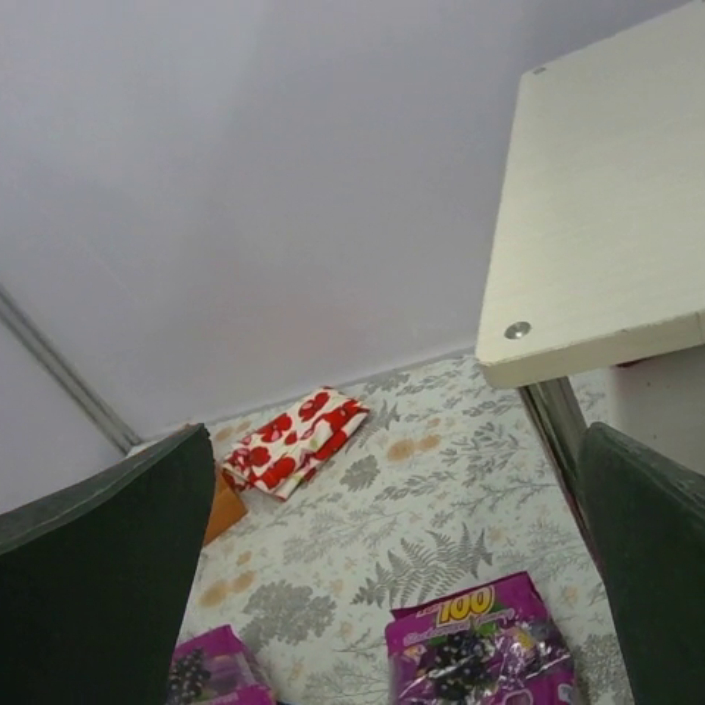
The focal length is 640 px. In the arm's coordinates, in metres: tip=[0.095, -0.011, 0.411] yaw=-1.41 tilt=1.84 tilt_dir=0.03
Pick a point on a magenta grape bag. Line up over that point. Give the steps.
Magenta grape bag: at (476, 645)
Where the gripper would land: (495, 593)
Offset right in the image ≈ -0.106 m
Offset up in the image ≈ 0.176 m (as if seen from straight overhead; perspective puts the point's pixel below the landing spot)
Image right, in the arm's axes = (cos(yaw), sin(yaw)) = (cos(-1.41), sin(-1.41)) = (0.160, -0.987)
Image up, in the arm's axes = (-sin(yaw), cos(yaw)) = (0.987, 0.160)
Move = offset right * image right + offset up * image up = -0.106 * (0.160, -0.987) + 0.176 * (0.987, 0.160) = (0.157, 0.133) m
Goal = tip + move = (0.095, -0.011) + (0.157, 0.133) = (0.252, 0.122) m
Distance to move = sqrt(0.157^2 + 0.133^2) = 0.206 m
Already lined up (within 0.02 m)? 0.206 >= 0.02, so no
